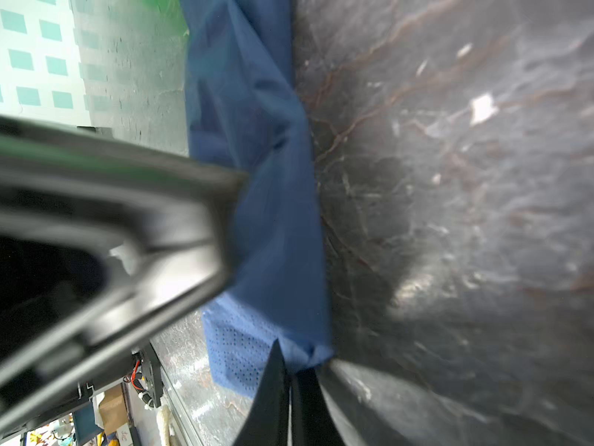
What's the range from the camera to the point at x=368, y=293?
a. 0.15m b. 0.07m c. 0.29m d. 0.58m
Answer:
b
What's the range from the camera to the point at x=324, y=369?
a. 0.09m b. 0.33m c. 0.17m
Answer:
a
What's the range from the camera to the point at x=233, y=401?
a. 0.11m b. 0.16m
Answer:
b
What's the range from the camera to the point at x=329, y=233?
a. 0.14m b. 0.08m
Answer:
b
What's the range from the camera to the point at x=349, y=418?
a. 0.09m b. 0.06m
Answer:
a
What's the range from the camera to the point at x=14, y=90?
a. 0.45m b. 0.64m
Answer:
a
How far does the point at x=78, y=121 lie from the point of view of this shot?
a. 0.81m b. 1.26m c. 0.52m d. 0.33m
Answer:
c
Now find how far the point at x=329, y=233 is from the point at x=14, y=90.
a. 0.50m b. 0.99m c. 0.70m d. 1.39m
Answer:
c
